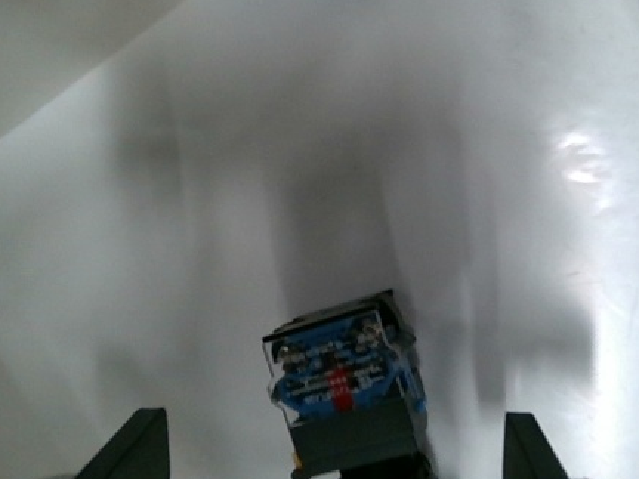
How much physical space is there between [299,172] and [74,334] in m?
0.097

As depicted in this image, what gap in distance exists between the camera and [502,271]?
0.537 feet

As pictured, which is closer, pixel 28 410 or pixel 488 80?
pixel 488 80

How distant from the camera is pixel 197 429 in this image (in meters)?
0.196

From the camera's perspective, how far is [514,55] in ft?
0.511

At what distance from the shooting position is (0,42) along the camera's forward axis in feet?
0.505

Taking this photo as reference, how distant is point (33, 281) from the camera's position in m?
0.205

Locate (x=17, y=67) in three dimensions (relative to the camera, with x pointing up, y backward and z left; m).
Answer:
(0.049, -0.169, 0.085)

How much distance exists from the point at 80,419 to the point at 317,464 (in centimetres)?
9.8

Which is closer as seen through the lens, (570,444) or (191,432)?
(570,444)

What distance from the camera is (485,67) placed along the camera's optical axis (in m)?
0.158

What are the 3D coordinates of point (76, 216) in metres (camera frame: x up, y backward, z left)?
(0.008, -0.198, 0.080)

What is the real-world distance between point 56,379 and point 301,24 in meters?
0.145

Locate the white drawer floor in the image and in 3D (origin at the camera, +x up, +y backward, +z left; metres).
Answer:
(524, 127), at (0.032, -0.157, -0.058)

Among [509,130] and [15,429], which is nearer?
[509,130]

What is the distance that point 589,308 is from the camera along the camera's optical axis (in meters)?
0.158

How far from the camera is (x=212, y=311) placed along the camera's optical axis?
189 mm
